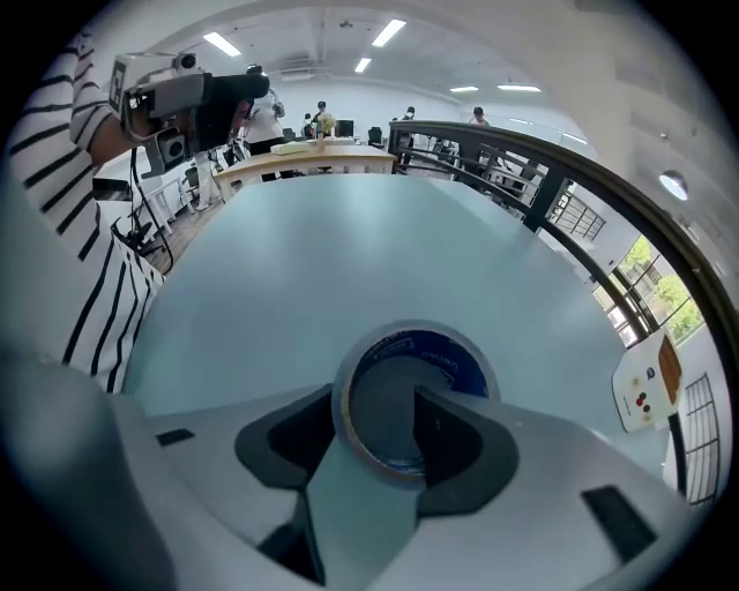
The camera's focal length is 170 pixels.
Input: Let me know the depth of the spot at pixel (352,365). Use cm. Format: JSON
Output: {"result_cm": 10.0}
Input: what is distance between the spot at pixel (352,365) and the spot at pixel (425,371)
Use cm. Format: JSON
Output: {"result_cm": 6.4}
Input: Distance between the spot at pixel (359,426) and the spot at pixel (299,262) please
Use cm. Format: JSON
Output: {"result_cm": 19.2}
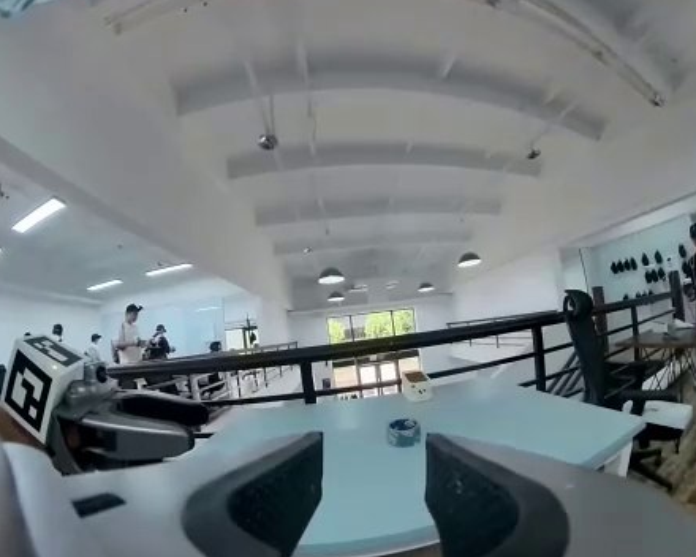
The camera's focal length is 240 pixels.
Input: Let me know the depth of the spot at pixel (339,242). Use cm. Format: JSON
Output: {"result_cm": 600.4}
Input: what is distance between the spot at pixel (497,168) and the spot at pixel (448,510)
Use cm. Format: JSON
Output: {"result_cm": 516.3}
Input: Distance between the spot at pixel (318,396) and the spot at pixel (339,242) please
Use cm. Format: JSON
Output: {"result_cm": 512.1}
